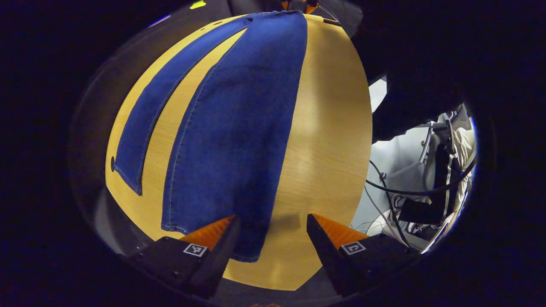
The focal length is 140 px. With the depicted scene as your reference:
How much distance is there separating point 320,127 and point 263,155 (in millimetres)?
82

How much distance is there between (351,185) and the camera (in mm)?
151

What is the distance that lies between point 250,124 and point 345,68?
0.217 metres

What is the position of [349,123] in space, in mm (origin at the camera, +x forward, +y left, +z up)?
(161, -105, 50)

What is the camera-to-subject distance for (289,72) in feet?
0.562

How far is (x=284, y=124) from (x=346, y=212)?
0.504 feet

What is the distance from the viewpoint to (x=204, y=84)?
0.163 metres

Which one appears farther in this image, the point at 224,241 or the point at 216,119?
the point at 216,119

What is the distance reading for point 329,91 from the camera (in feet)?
0.551

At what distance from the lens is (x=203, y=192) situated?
0.471 ft

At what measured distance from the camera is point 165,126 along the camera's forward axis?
0.159m

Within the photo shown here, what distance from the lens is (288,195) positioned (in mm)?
149

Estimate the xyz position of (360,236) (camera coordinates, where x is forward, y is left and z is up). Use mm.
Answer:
(73, -70, -74)

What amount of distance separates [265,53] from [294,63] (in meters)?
0.057

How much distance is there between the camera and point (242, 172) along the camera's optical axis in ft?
0.491

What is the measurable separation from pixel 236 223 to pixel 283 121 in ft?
0.462

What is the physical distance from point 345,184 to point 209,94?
22.9 cm

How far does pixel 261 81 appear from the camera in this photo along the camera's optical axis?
0.551 ft

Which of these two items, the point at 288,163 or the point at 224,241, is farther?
the point at 288,163

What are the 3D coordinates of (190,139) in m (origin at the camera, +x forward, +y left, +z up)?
(0.152, 0.105, 0.024)

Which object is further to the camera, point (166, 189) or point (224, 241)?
point (166, 189)
